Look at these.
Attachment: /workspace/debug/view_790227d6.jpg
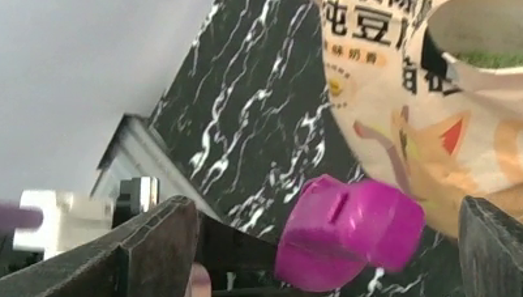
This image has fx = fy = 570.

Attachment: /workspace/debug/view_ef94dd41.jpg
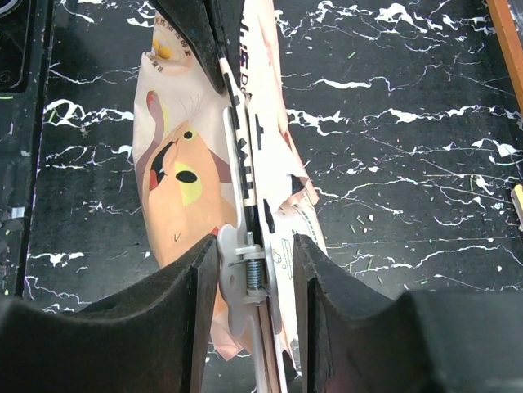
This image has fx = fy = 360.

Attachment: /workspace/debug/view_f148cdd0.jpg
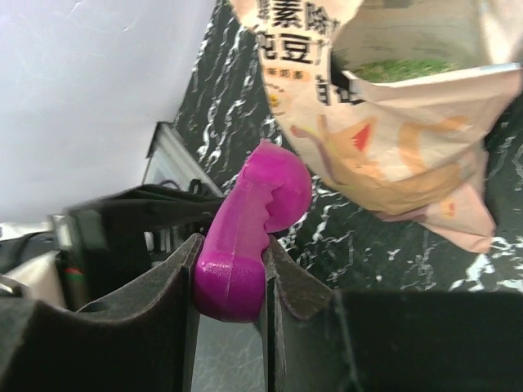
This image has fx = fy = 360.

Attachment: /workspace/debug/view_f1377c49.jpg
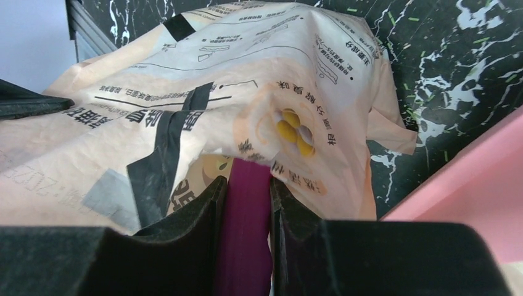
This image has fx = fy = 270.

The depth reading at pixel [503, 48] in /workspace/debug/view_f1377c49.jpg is 0.176 meters.
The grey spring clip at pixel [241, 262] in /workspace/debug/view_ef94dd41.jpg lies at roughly 0.152 meters from the camera.
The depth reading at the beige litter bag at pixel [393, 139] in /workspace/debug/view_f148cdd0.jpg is 0.263 meters.
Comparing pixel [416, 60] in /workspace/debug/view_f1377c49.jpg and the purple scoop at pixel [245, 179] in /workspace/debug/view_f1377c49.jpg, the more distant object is pixel [416, 60] in /workspace/debug/view_f1377c49.jpg.
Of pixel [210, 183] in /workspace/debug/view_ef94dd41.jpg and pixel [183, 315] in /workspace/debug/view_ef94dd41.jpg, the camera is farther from pixel [210, 183] in /workspace/debug/view_ef94dd41.jpg.
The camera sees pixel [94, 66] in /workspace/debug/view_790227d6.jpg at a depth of 0.779 meters.
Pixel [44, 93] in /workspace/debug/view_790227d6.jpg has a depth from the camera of 0.765 meters.
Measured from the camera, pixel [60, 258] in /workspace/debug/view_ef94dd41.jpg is 0.297 meters away.
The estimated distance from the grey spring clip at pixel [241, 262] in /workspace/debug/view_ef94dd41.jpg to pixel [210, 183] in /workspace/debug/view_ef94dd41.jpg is 0.059 meters.
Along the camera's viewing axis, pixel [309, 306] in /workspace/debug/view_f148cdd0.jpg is 0.074 meters out.
